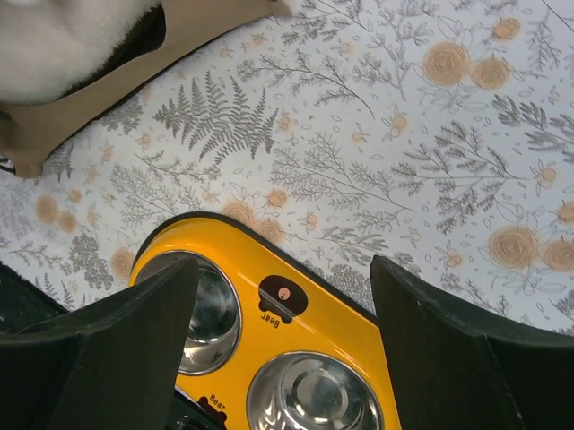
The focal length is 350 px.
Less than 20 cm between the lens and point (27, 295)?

no

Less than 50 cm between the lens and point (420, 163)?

yes

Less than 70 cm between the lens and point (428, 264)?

yes

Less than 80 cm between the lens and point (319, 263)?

yes

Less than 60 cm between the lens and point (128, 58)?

yes

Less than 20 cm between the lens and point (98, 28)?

no

